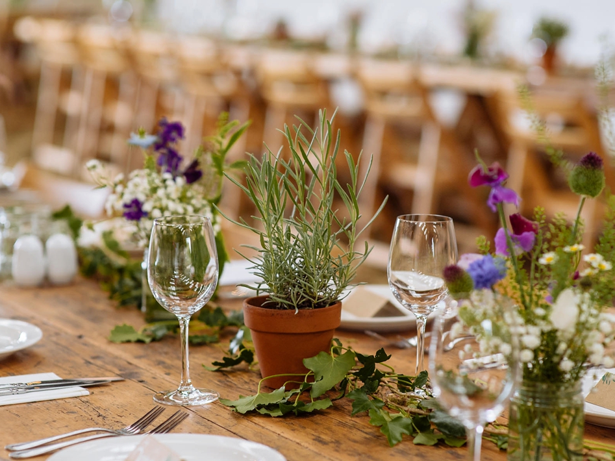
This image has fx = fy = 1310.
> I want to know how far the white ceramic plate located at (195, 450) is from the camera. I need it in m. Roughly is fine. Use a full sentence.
The depth of the white ceramic plate located at (195, 450) is 1.29 m.
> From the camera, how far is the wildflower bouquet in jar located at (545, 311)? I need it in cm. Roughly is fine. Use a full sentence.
The camera is separated from the wildflower bouquet in jar located at (545, 311) by 124 cm.
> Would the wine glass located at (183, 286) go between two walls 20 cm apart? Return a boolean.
True
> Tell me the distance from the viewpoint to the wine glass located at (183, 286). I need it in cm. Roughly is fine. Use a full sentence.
The wine glass located at (183, 286) sits 143 cm from the camera.
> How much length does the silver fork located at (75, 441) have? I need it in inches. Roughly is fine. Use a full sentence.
The longest visible dimension of the silver fork located at (75, 441) is 8 in.
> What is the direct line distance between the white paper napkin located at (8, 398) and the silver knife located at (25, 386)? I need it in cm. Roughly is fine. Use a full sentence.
From the white paper napkin located at (8, 398) to the silver knife located at (25, 386) it is 4 cm.
